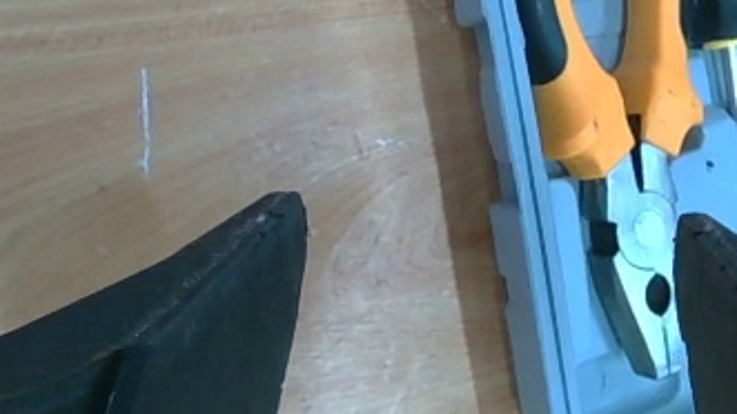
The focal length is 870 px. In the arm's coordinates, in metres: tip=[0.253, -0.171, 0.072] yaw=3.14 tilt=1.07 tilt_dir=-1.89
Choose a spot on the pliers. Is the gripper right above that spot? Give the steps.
Pliers: pixel (617, 127)
Going straight down, the gripper lands at: (355, 216)
Error right in the picture ~ 0.057 m
Error up in the picture ~ 0.023 m
Picture right, in the arm's axes = (cos(yaw), sin(yaw)) = (cos(3.14), sin(3.14)) = (-1.000, 0.002)
Picture up, in the arm's axes = (-sin(yaw), cos(yaw)) = (-0.002, -1.000)
Move = error right * picture right + error up * picture up = 0.057 * (-1.000, 0.002) + 0.023 * (-0.002, -1.000) = (-0.057, -0.023) m
Goal = tip + move = (0.253, -0.171) + (-0.057, -0.023) = (0.196, -0.194) m
Length of the move = sqrt((-0.057)**2 + (-0.023)**2) = 0.061 m
Lined up (within 0.02 m)? 0.061 >= 0.02, so no
